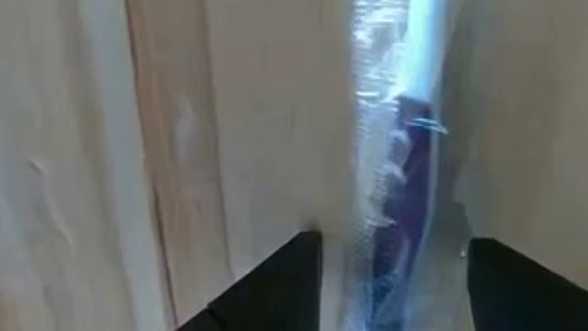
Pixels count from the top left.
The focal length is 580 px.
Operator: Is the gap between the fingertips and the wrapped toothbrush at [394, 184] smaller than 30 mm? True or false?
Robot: true
